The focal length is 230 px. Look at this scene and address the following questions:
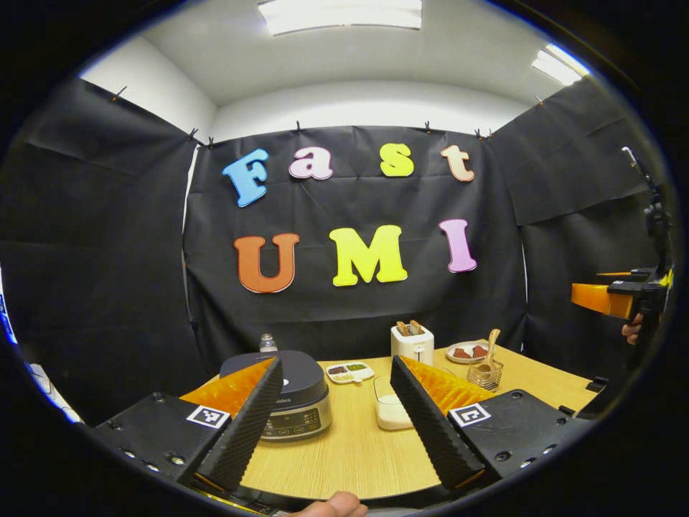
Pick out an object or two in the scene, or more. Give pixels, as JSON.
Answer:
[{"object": "table", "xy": [344, 459]}]

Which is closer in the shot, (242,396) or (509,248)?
(242,396)

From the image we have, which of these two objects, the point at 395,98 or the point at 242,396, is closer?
the point at 242,396

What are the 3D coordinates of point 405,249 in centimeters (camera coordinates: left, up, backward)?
(-26.9, 4.5, -99.0)

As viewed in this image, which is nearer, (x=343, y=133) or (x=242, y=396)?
(x=242, y=396)

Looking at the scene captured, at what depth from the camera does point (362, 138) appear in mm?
1078

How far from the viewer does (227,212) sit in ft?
3.232

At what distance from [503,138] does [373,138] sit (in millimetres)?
819

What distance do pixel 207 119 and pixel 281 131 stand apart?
3.123 feet

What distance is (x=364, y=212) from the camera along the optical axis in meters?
1.009

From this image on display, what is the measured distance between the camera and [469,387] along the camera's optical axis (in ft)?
0.288

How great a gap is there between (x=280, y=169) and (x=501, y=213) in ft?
3.671

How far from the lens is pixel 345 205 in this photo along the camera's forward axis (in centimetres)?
101.3

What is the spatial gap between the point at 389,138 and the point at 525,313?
124.2cm

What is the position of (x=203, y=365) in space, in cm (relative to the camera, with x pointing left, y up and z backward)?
(69.1, -59.4, -85.4)

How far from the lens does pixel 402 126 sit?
43.63 inches

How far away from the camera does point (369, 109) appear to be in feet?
3.872

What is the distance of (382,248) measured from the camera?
3.243 ft
